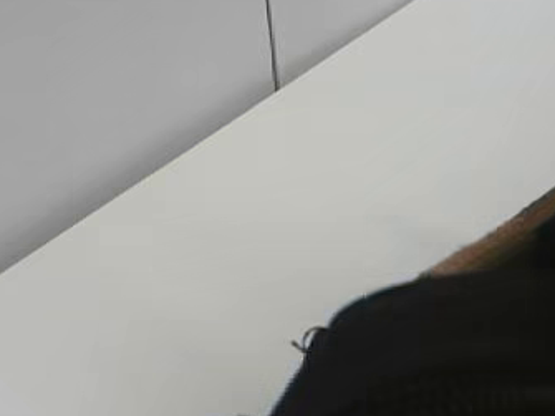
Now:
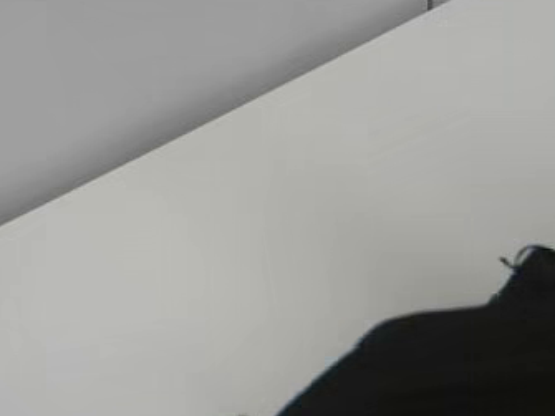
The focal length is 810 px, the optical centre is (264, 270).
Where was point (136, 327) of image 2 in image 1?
out of view
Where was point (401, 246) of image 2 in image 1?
[262, 316]
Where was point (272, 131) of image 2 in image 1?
[126, 222]
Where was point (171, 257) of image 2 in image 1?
[36, 363]
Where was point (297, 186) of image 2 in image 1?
[156, 273]
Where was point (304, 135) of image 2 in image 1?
[157, 221]
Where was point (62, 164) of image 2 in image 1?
out of view
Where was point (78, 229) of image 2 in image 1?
out of view
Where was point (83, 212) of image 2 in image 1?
out of view
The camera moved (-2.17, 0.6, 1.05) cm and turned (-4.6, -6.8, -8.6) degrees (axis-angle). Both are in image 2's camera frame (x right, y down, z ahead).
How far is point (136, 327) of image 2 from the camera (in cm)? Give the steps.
In image 1: out of view, so can't triangulate
Depth ≈ 38.7 cm
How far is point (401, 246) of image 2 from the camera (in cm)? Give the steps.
In image 1: (262, 316)
Lens distortion: small
With the camera's turn undone = (262, 316) rotated by (4.6, 6.8, 8.6) degrees = (356, 258)
Parallax in x = 356 - 401 = -45 px
Pixels from centre = 356 - 264 = 92 px
Depth = (focal length * move right - pixels from centre * move ahead) / parallax = (810 * (-2.17) - 92 * 1.05) / (-45) = (-1757.7 - 96.6) / (-45) = -1854.3 / (-45) = 41.2 cm
